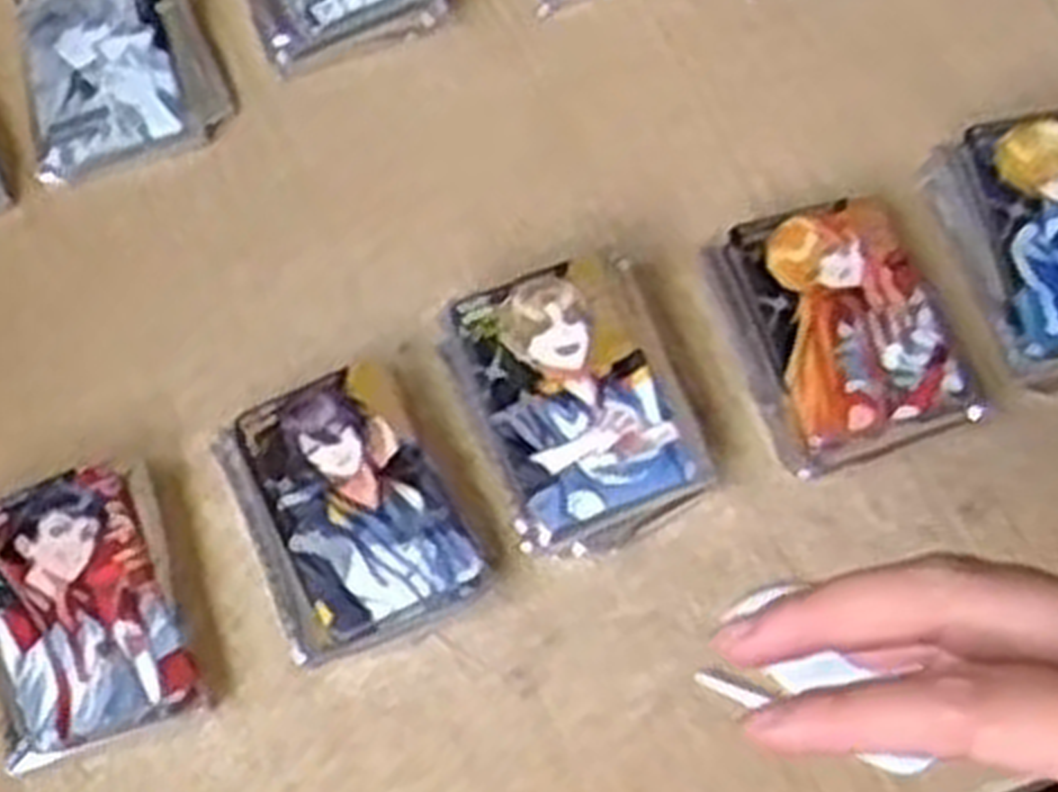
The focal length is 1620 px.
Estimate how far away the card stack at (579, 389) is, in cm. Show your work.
Opposite edges: (525, 274), (632, 536)
Physical size ~ 9.2 cm
Size in pixels = sqrt((632 - 525)**2 + (536 - 274)**2) = 283 px
Depth = focal length * physical size / size in pixels = 1620 * 9.2 / 283 = 52.7 cm
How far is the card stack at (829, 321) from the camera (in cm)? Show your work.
Opposite edges: (796, 210), (888, 454)
Physical size ~ 8.7 cm
Size in pixels = sqrt((888 - 796)**2 + (454 - 210)**2) = 261 px
Depth = focal length * physical size / size in pixels = 1620 * 8.7 / 261 = 54.0 cm
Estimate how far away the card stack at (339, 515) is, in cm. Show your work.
Opposite edges: (300, 385), (409, 636)
Physical size ~ 8.8 cm
Size in pixels = sqrt((409 - 300)**2 + (636 - 385)**2) = 274 px
Depth = focal length * physical size / size in pixels = 1620 * 8.8 / 274 = 52.0 cm
